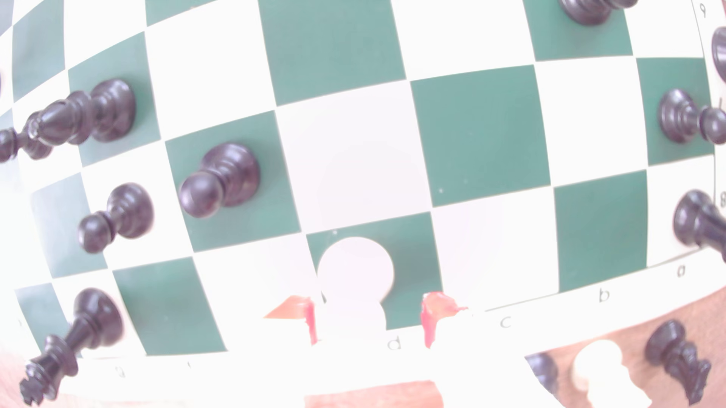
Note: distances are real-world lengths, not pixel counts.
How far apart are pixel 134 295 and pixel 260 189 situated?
2.49 inches

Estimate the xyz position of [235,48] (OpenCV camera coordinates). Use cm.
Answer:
(-4.2, -4.8, 12.1)

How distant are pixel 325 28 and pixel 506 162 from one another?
0.064 meters

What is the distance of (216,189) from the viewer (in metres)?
0.105

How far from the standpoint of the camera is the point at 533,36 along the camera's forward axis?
0.121m

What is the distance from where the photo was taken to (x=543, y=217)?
5.34 inches

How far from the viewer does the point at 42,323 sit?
0.469 ft

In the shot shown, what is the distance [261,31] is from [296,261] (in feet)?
0.227

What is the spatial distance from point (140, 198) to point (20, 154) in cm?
6.9

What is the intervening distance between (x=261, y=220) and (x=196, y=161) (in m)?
0.027

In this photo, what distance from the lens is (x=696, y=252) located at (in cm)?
14.1

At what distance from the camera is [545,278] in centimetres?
14.1

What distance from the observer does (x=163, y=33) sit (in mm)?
118

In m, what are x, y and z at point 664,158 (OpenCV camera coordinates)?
(0.096, -0.019, 0.129)

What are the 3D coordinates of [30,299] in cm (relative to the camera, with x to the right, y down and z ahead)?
(-15.3, 3.8, 14.0)

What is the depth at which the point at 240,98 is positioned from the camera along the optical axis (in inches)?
4.90

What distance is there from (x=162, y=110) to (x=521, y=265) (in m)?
0.121

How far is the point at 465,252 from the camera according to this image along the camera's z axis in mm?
138
